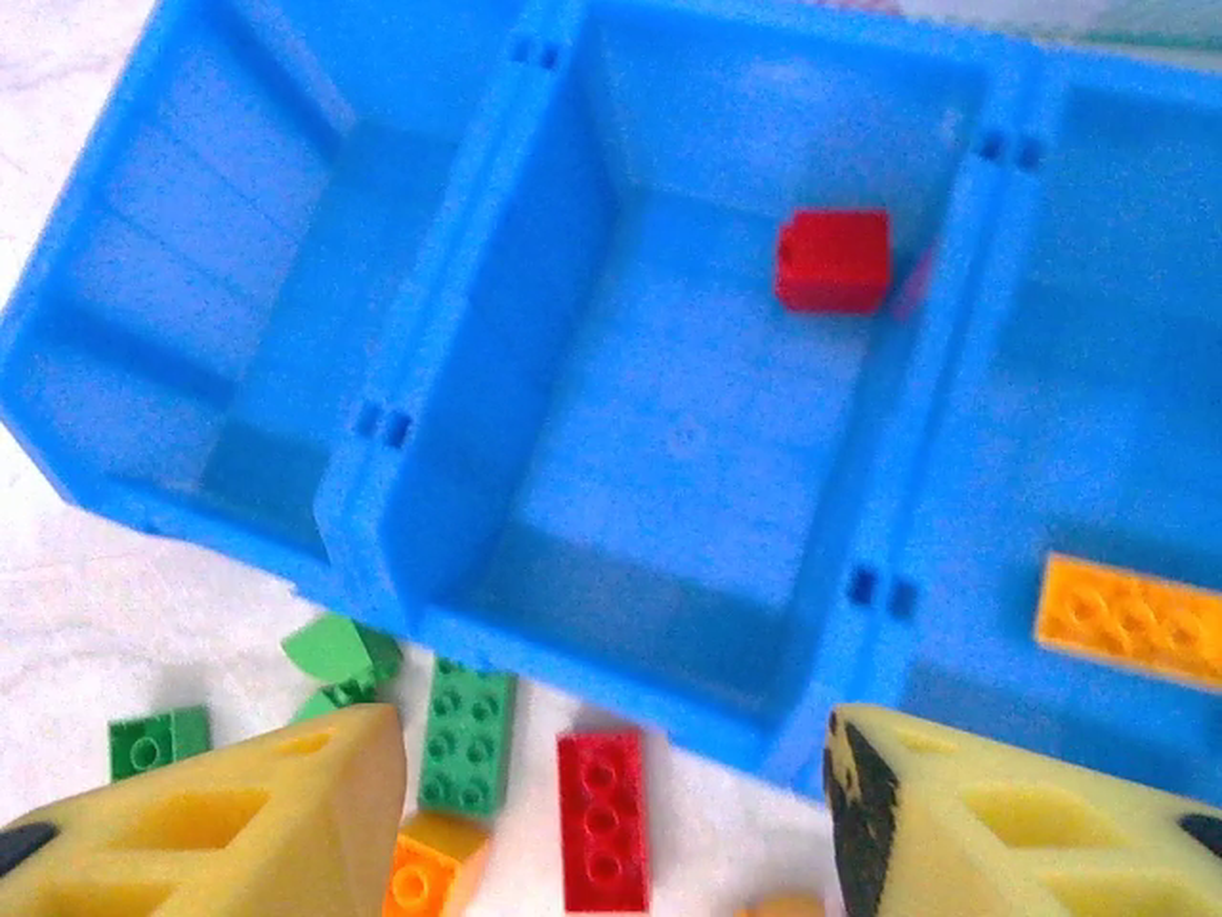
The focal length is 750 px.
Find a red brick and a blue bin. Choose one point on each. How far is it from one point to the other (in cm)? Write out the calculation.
Red brick: pixel (833, 260), depth ≈ 29.7 cm
Blue bin: pixel (468, 383), depth ≈ 25.3 cm
Gap in the image plane ≈ 14.7 cm
Depth gap = 29.7 − 25.3 = 4.4 cm
Distance = √(gap in the image plane² + depth gap²) = √(14.7² + 4.4²) = 15.3 cm
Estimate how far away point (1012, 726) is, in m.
0.28
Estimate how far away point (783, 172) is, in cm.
30.4
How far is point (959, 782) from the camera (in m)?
0.07
